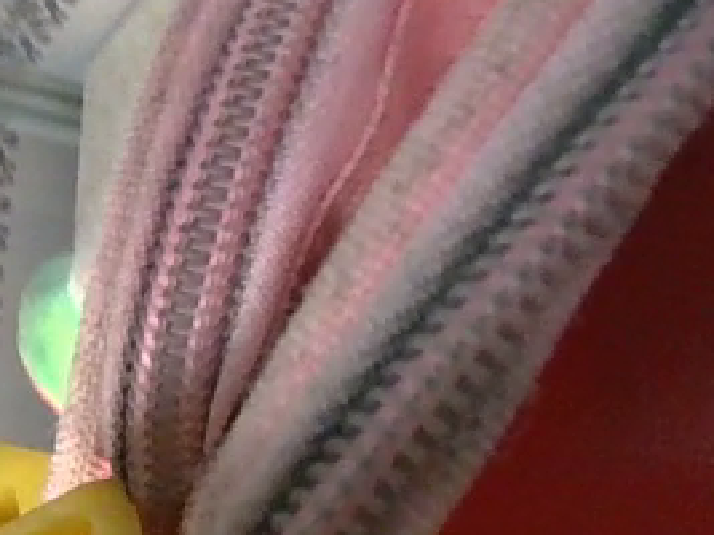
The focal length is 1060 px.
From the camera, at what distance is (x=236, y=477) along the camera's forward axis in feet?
0.222

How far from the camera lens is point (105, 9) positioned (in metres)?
0.768

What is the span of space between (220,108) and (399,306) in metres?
0.025

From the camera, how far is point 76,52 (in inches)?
32.23

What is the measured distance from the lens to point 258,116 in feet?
0.258

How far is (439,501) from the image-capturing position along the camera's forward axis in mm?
64

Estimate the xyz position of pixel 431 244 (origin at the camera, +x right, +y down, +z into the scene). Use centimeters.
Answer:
(0.4, -0.1, 6.4)

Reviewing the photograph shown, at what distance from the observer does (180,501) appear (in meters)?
0.082

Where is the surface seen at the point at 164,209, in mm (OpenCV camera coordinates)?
(-15, -4, 80)

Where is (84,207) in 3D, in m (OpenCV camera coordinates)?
(-0.205, -0.044, 0.774)

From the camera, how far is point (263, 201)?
7.8 centimetres

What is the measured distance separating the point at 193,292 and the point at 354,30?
23 millimetres

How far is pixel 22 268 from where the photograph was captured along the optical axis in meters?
0.816

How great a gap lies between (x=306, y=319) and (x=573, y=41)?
0.024m

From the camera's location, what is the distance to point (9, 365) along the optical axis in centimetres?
78.5

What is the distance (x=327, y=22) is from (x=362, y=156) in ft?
0.036

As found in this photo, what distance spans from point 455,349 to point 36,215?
0.822 metres
